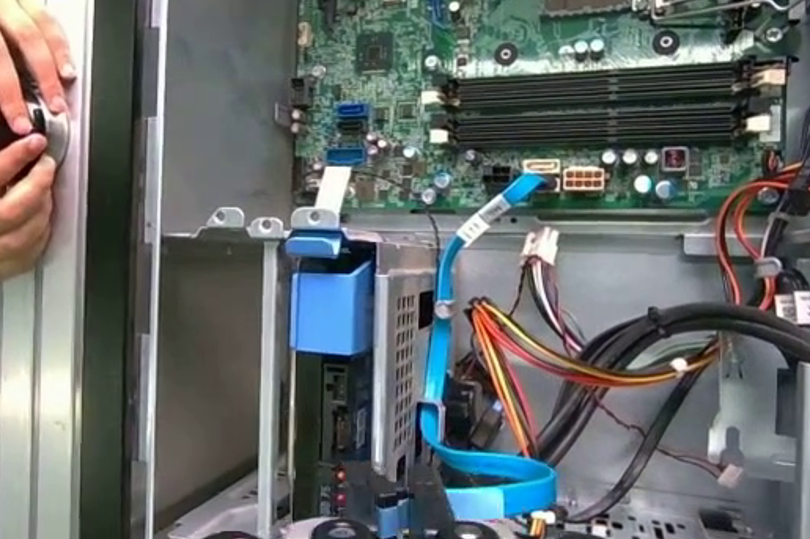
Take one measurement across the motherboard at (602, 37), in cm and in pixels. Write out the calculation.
Physical size ≈ 24.8 cm
Edge pixels: (298, 35), (794, 39)
Size in the image = √((794 − 298)² + (39 − 35)²) = 496 px
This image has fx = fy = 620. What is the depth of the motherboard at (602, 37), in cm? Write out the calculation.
Depth = focal length × physical size / size in the image = 620 × 24.8 / 496 = 31.0 cm
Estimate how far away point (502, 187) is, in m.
0.322
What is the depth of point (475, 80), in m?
0.324
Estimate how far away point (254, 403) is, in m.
0.333
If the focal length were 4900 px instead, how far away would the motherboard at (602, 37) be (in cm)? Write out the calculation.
Depth = focal length × physical size / size in the image = 4900 × 24.8 / 496 = 245.0 cm
